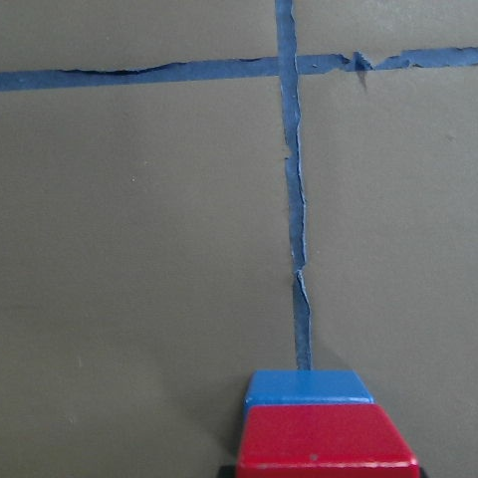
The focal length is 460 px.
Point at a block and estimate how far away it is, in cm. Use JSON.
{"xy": [290, 440], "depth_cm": 14.6}
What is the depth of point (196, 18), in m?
0.24
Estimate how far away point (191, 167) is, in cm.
23.4
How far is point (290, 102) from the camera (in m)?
0.24
